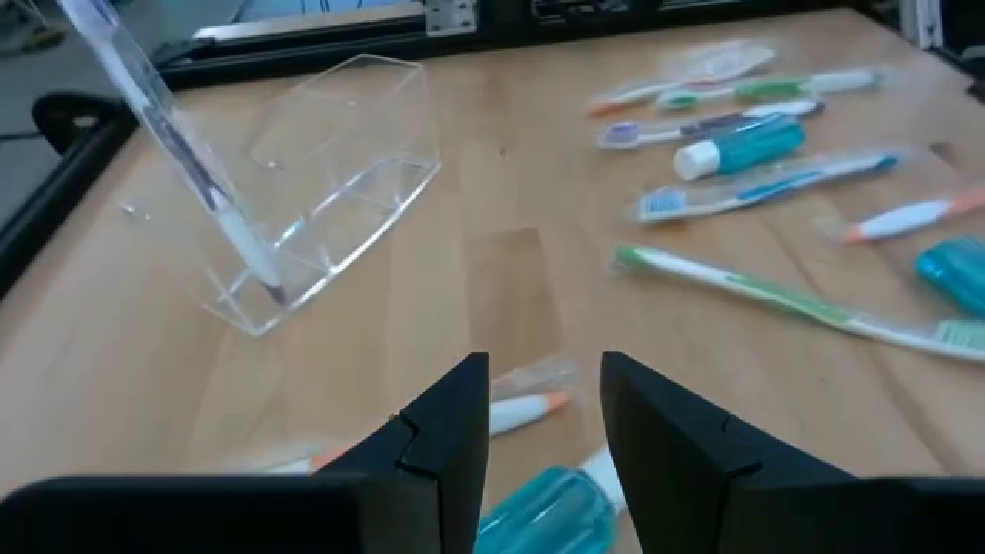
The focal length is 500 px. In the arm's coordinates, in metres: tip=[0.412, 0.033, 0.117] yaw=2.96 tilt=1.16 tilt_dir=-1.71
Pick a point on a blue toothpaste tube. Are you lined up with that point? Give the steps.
Blue toothpaste tube: pixel (547, 508)
Spot straight below the gripper: (553, 536)
Offset right in the image ≈ -0.002 m
Offset up in the image ≈ 0.009 m
Image right, in the arm's axes = (cos(yaw), sin(yaw)) = (cos(2.96), sin(2.96)) = (-0.984, 0.181)
Image up, in the arm's axes = (-sin(yaw), cos(yaw)) = (-0.181, -0.984)
Move = offset right * image right + offset up * image up = -0.002 * (-0.984, 0.181) + 0.009 * (-0.181, -0.984) = (0.000, -0.009) m
Target = tip + move = (0.412, 0.033) + (0.000, -0.009) = (0.412, 0.024) m
Length of the move = sqrt(0.000^2 + (-0.009)^2) = 0.009 m
Lined up (within 0.02 m)? 0.009 < 0.02, so yes
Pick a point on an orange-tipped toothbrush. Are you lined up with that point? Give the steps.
Orange-tipped toothbrush: pixel (516, 411)
Spot straight below the gripper: (553, 536)
Offset right in the image ≈ -0.013 m
Offset up in the image ≈ 0.058 m
Image right, in the arm's axes = (cos(yaw), sin(yaw)) = (cos(2.96), sin(2.96)) = (-0.984, 0.181)
Image up, in the arm's axes = (-sin(yaw), cos(yaw)) = (-0.181, -0.984)
Move = offset right * image right + offset up * image up = -0.013 * (-0.984, 0.181) + 0.058 * (-0.181, -0.984) = (0.002, -0.059) m
Target = tip + move = (0.412, 0.033) + (0.002, -0.059) = (0.414, -0.026) m
Length of the move = sqrt(0.002^2 + (-0.059)^2) = 0.059 m
Lined up (within 0.02 m)? 0.059 >= 0.02, so no
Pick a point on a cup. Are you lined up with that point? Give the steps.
Cup: pixel (310, 185)
Spot straight below the gripper: (553, 536)
Offset right in the image ≈ -0.163 m
Offset up in the image ≈ 0.255 m
Image right, in the arm's axes = (cos(yaw), sin(yaw)) = (cos(2.96), sin(2.96)) = (-0.984, 0.181)
Image up, in the arm's axes = (-sin(yaw), cos(yaw)) = (-0.181, -0.984)
Move = offset right * image right + offset up * image up = -0.163 * (-0.984, 0.181) + 0.255 * (-0.181, -0.984) = (0.114, -0.280) m
Target = tip + move = (0.412, 0.033) + (0.114, -0.280) = (0.526, -0.247) m
Length of the move = sqrt(0.114^2 + (-0.280)^2) = 0.302 m
Lined up (within 0.02 m)? 0.302 >= 0.02, so no
